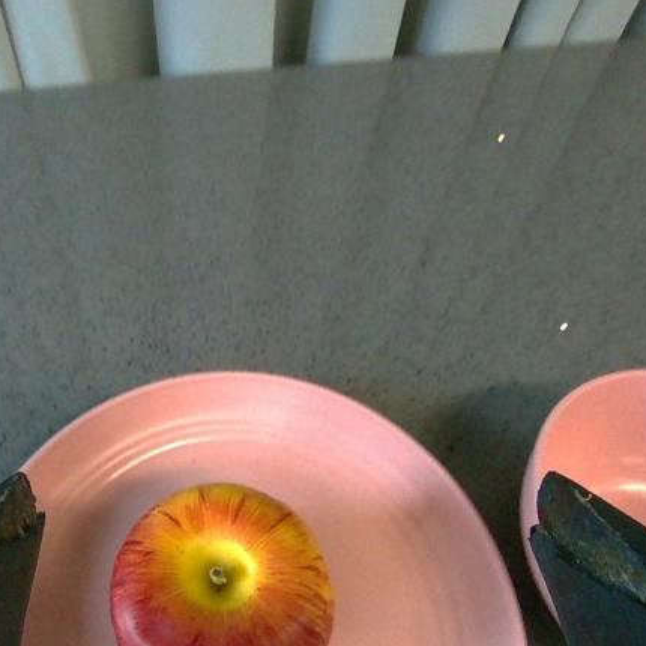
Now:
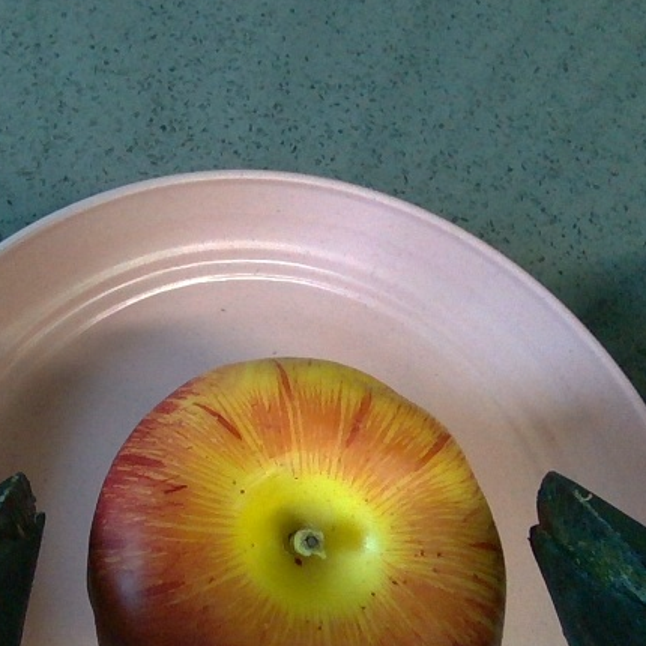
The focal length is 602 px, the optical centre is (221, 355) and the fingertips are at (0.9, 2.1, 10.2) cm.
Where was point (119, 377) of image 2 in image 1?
[129, 510]
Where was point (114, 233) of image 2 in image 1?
[120, 423]
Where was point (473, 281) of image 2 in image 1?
[348, 425]
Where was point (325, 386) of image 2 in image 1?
[222, 495]
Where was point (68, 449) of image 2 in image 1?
[98, 557]
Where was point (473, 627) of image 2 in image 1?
[299, 607]
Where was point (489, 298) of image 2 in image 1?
[359, 434]
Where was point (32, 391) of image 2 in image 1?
[76, 525]
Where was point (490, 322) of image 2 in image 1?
[364, 449]
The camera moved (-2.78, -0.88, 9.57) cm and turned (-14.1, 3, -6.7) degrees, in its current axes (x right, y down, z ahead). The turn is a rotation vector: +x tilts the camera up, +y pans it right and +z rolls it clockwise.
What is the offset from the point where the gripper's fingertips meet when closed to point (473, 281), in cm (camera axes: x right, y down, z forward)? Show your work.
Match in image 1: (348, 425)
Lens distortion: small
With the camera's turn undone = (348, 425) rotated by (14.1, -3, 6.7) degrees = (315, 289)
Disparity in x = 315 - 473 = -158 px
Pixels from centre = 315 - 221 = 94 px
Depth = (focal length * move right - pixels from centre * move ahead) / disparity = (602 * (-2.78) - 94 * 9.57) / (-158) = (-1673.56 - 899.58) / (-158) = -2573.14 / (-158) = 16.3 cm
Right of the camera = (x - centre x) * depth / focal length = (473 - 221) * 16.3 / 602 = 6.8 cm
Down from the camera = (y - centre y) * depth / focal length = (281 - 355) * 16.3 / 602 = -2.0 cm
From the fingertips = (right, down, depth) - fingertips = (6.8, -2.0, 16.3) - (0.9, 2.1, 10.2) = (5.9, -4.1, 6.1) cm
Is that point where the fingertips would close? no
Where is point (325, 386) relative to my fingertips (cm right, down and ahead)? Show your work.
Match in image 1: (222, 495)
Lens distortion: small
With the camera's turn undone = (222, 495) rotated by (14.1, -3, 6.7) degrees = (183, 342)
Disparity in x = 183 - 325 = -142 px
Pixels from centre = 183 - 221 = -38 px
Depth = (focal length * move right - pixels from centre * move ahead) / disparity = (602 * (-2.78) - (-38) * 9.57) / (-142) = (-1673.56 - (-363.66)) / (-142) = -1309.9 / (-142) = 9.2 cm
Right of the camera = (x - centre x) * depth / focal length = (325 - 221) * 9.2 / 602 = 1.6 cm
Down from the camera = (y - centre y) * depth / focal length = (386 - 355) * 9.2 / 602 = 0.5 cm
From the fingertips = (right, down, depth) - fingertips = (1.6, 0.5, 9.2) - (0.9, 2.1, 10.2) = (0.7, -1.6, -1.0) cm
Is that point where the fingertips would close? no
